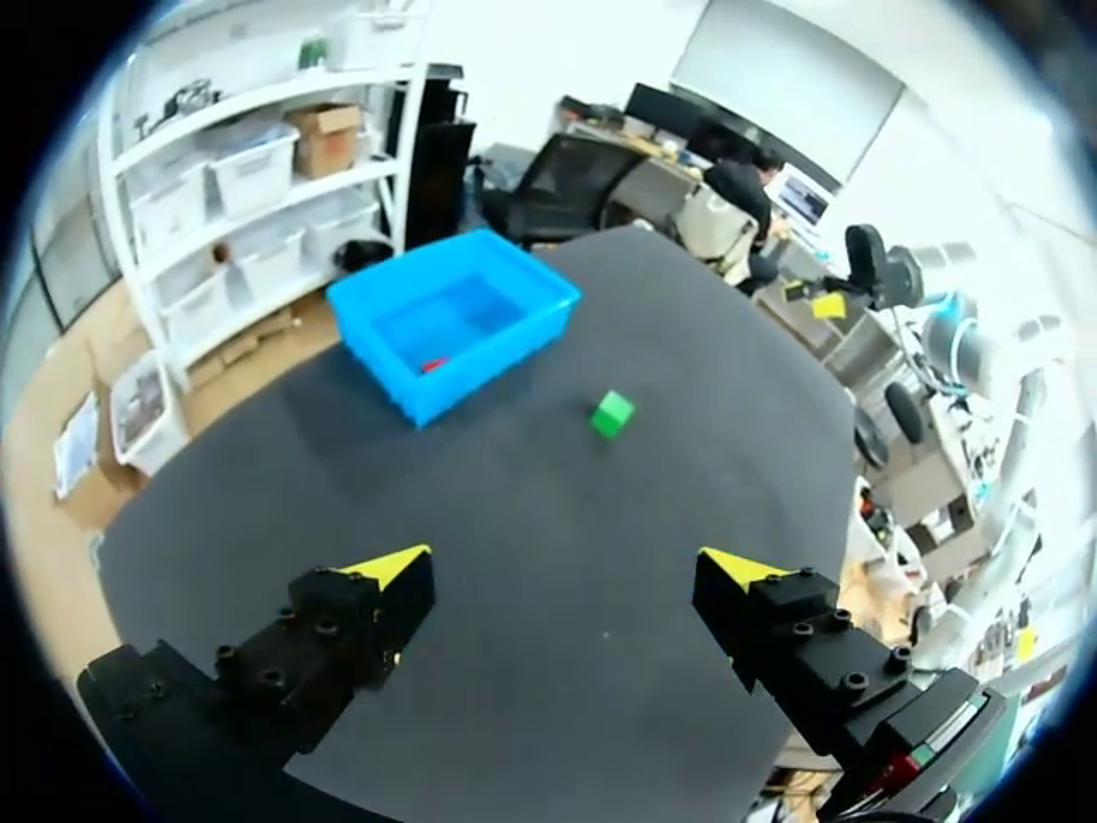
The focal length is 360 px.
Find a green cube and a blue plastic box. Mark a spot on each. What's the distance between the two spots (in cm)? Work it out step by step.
Green cube: pixel (614, 410), depth: about 36.6 cm
Blue plastic box: pixel (436, 318), depth: about 39.8 cm
Difference in the image plane: about 23.1 cm
Depth difference = 39.8 - 36.6 = 3.2 cm
Total distance = sqrt(difference in the image plane^2 + depth difference^2) = sqrt(23.1^2 + 3.2^2) = 23.3 cm
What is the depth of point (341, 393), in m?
0.310
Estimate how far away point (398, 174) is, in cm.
107.9
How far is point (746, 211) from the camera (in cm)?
150.9
